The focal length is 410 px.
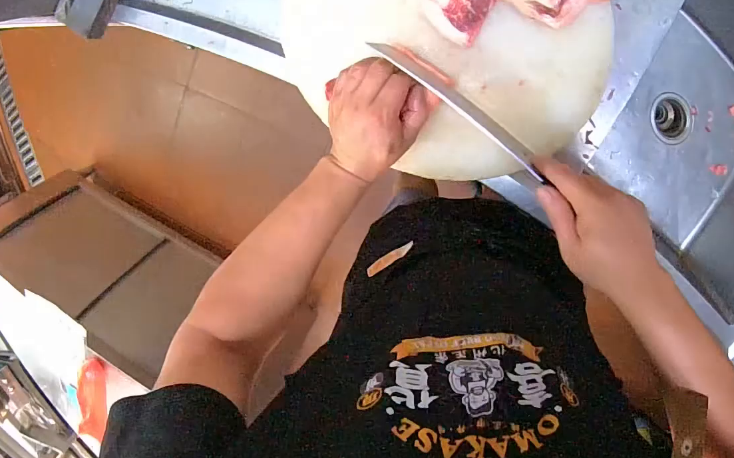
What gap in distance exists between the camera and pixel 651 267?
0.279 m

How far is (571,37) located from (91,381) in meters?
1.300

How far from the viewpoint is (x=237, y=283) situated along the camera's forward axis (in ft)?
1.164

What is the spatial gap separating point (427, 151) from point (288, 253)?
0.696 feet

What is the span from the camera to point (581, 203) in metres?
0.312

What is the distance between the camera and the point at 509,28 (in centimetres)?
41.8

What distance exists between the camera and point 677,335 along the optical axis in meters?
0.262

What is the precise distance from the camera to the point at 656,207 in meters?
0.740

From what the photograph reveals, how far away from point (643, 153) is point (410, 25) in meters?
0.588

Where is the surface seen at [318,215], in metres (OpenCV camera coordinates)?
(-0.048, -0.014, 0.402)

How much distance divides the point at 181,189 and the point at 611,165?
4.936ft

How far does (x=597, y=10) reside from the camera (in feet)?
1.186

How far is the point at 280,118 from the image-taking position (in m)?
1.332

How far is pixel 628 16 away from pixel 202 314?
1.990ft

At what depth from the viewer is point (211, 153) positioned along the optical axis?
1464 mm

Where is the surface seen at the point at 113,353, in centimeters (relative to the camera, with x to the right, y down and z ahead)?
(-86.1, 39.6, 115.0)

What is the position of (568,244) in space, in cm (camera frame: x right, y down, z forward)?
(17.0, 0.8, 31.8)
